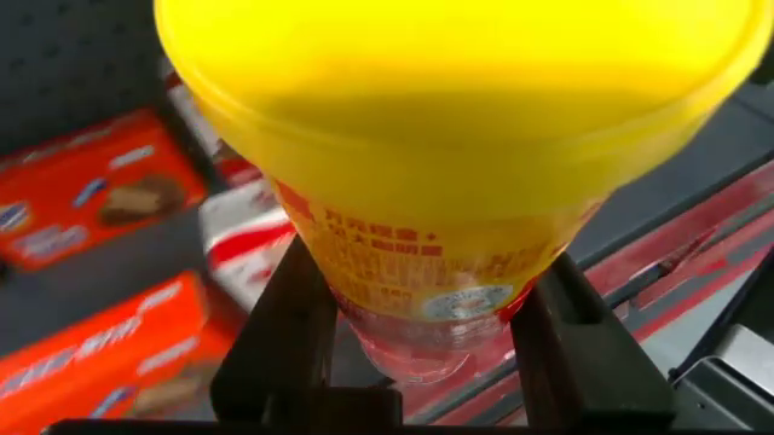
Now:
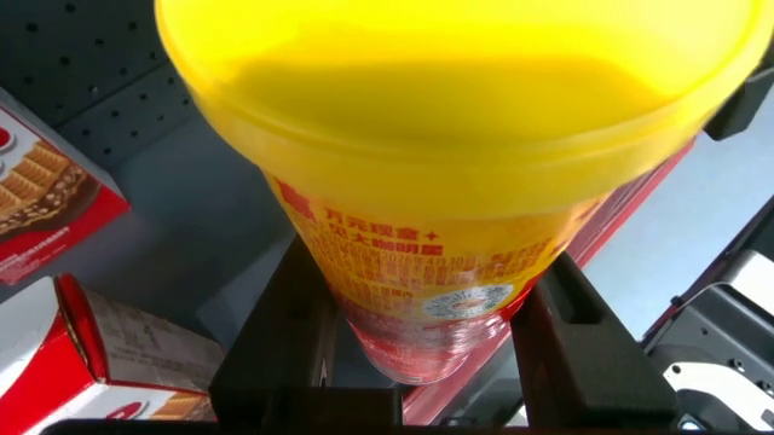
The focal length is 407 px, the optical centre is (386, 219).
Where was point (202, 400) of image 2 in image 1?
hidden
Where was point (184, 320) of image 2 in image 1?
hidden
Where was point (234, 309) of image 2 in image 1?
hidden
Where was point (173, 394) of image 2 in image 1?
hidden
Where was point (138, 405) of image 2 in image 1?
hidden
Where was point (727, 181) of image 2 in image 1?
out of view
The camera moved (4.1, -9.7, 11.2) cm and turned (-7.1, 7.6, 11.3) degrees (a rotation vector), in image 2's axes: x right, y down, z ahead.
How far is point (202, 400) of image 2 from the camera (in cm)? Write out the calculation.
In image 1: hidden, so can't triangulate
Depth ≈ 19.4 cm
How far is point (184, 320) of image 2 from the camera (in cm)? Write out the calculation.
In image 1: hidden, so can't triangulate
Depth ≈ 27.6 cm
